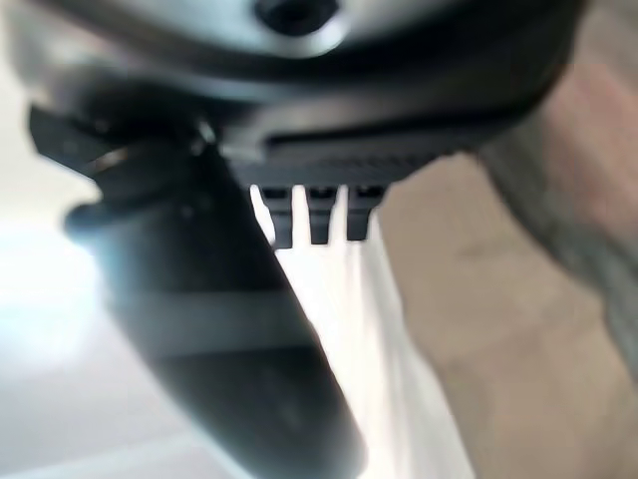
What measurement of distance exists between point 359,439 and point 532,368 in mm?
460

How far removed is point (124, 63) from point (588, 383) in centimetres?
59.8

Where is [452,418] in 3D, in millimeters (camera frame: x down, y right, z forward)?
(206, 163, 368)

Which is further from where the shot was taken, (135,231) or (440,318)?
(440,318)

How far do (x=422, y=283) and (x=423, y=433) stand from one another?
197mm

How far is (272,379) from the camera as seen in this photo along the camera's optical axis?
66 millimetres

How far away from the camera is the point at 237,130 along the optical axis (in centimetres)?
5.9

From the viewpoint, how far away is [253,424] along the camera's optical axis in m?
0.065

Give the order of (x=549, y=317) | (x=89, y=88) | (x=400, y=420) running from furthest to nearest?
(x=549, y=317)
(x=400, y=420)
(x=89, y=88)

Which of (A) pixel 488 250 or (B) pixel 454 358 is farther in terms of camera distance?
(A) pixel 488 250

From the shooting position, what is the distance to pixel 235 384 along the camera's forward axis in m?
0.065

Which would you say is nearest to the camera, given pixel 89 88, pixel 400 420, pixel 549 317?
pixel 89 88

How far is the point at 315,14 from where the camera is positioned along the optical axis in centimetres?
4.7

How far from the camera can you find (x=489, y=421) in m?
0.374

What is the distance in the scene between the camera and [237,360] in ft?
0.213

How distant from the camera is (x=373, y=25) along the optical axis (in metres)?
0.048

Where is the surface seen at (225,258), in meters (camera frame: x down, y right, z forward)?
(0.002, -0.020, 0.064)

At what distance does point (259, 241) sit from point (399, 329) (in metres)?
0.378

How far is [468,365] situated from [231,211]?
0.438m

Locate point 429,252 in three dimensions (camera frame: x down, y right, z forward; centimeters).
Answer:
(0.3, 17.9, 48.7)

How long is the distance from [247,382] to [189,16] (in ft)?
0.220

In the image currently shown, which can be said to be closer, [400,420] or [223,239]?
[223,239]

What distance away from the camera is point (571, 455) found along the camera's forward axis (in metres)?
0.368
